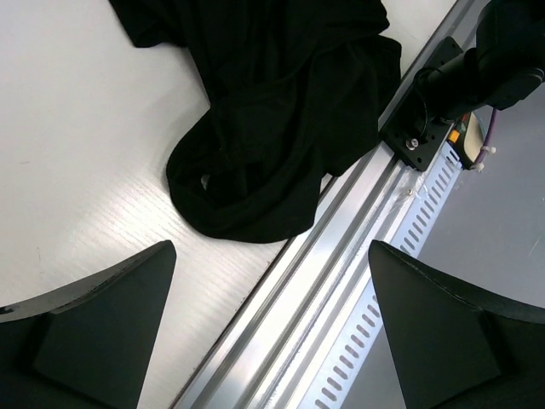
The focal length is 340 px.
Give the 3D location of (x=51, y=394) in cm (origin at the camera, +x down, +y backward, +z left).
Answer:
(4.0, -7.1, 4.8)

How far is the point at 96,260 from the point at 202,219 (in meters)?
0.080

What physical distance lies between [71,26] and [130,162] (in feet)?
0.376

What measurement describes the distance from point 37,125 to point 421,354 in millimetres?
275

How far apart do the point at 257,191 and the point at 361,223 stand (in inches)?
5.19

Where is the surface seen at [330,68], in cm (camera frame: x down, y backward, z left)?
(-12.5, -29.4, -5.0)

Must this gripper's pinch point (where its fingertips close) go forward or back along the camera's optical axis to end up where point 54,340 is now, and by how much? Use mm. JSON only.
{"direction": "back", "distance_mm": 80}

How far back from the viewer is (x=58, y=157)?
23.9 centimetres

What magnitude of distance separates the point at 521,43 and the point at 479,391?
0.317 metres

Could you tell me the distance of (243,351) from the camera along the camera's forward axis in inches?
10.63

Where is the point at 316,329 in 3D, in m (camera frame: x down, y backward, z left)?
(0.107, -0.299, -0.038)

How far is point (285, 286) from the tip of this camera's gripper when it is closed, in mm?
153

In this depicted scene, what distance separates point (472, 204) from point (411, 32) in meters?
0.231

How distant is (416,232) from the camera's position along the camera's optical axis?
36.8 centimetres

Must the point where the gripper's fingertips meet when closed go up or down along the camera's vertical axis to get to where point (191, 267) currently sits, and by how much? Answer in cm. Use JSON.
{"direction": "down", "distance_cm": 2.9}

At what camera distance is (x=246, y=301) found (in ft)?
0.921

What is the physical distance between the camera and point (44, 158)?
23.6 cm

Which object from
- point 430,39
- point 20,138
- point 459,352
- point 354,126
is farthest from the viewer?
point 430,39

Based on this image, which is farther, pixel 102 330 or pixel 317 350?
pixel 317 350

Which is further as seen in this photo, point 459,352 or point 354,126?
point 354,126

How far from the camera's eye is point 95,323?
86 millimetres

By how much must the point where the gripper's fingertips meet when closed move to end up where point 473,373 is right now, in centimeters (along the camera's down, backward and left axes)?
(1.9, 7.7, -4.5)

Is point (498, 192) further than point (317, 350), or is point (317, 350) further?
point (498, 192)

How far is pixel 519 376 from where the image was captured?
0.060 meters

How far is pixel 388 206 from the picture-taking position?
35.7 centimetres

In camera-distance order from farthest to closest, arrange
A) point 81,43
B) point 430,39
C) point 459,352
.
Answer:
point 430,39 > point 81,43 > point 459,352

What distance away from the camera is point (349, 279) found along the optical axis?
1.055 feet
